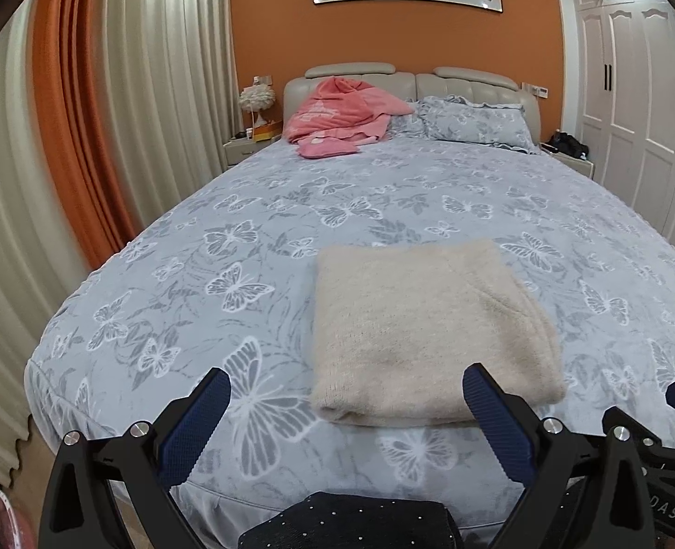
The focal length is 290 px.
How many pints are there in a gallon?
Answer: There are eight pints in a gallon.
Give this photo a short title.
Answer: Folded fabric on a bed
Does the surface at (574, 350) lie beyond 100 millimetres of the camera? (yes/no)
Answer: Yes
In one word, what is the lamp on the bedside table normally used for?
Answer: Lighting
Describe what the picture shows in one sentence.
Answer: Two gripper fingers reach toward a folded beige cloth item on a bed with a grey-blue butterfly cover, in a bedroom with an orange wall and long curtains.
